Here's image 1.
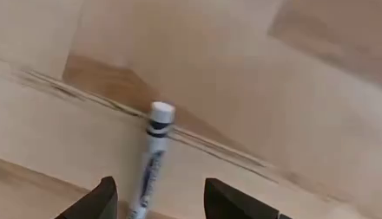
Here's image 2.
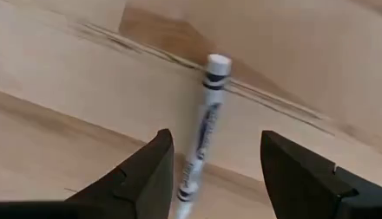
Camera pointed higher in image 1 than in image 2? yes
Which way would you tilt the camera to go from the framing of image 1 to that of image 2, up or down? down
